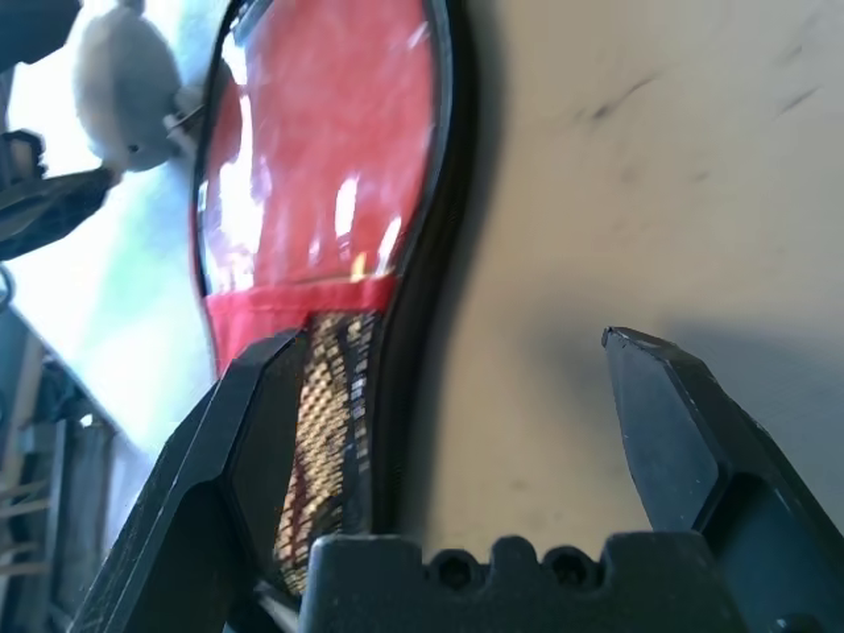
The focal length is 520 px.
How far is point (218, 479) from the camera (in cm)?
7.4
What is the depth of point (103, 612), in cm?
5.9
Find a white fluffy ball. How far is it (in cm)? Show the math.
Position in the image: (127, 86)
Opposite edges: (76, 112), (176, 67)
Size in the image = sqrt((176 - 76)^2 + (112 - 67)^2) = 110 px
True size: about 6.7 cm
Distance = focal length * true size / size in the image = 520 * 6.7 / 110 = 31.7 cm
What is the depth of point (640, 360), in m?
0.106
